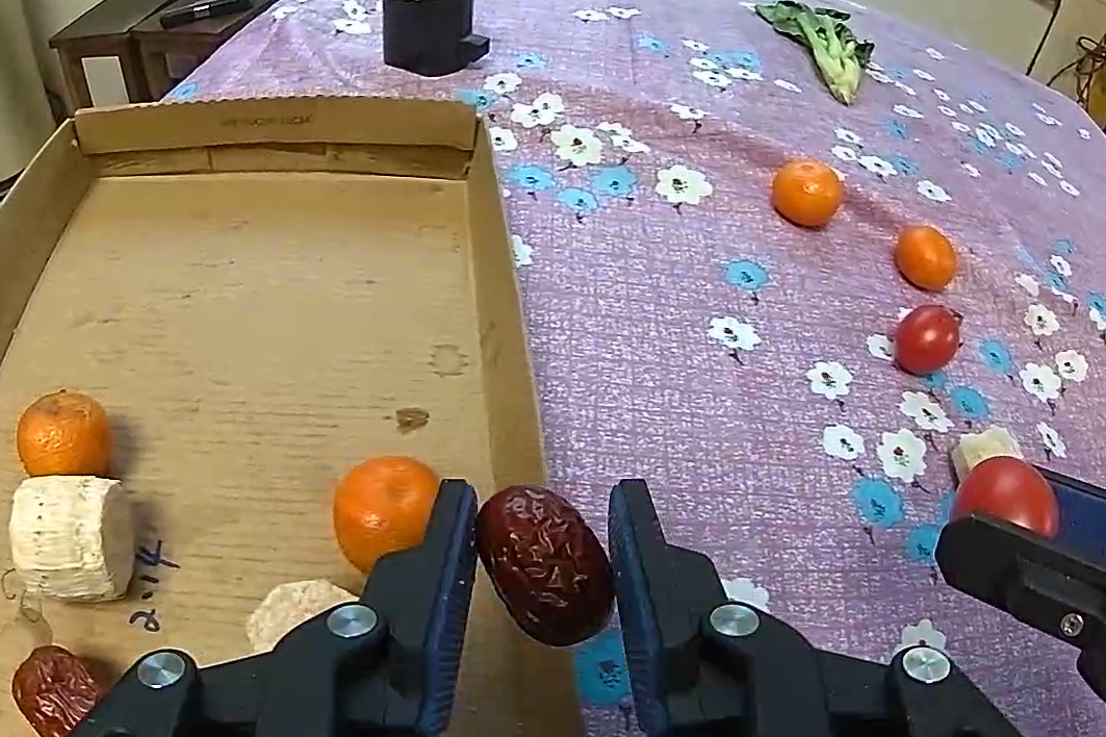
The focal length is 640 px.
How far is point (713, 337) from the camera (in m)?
0.251
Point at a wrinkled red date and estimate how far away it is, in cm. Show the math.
Pixel: (546, 563)
Endpoints: (498, 593), (592, 533)
Apparent size = sqrt((592 - 498)**2 + (593 - 533)**2) = 112 px
Actual size ~ 2.0 cm
Depth = focal length * actual size / apparent size = 640 * 2.0 / 112 = 11.4 cm
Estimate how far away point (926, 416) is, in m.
0.233
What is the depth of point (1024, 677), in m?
0.158
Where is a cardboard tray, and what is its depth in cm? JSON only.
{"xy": [280, 291], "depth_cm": 23.1}
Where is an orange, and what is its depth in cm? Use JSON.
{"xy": [384, 503], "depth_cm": 15.7}
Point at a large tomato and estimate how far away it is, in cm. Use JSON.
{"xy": [1002, 484], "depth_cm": 11.6}
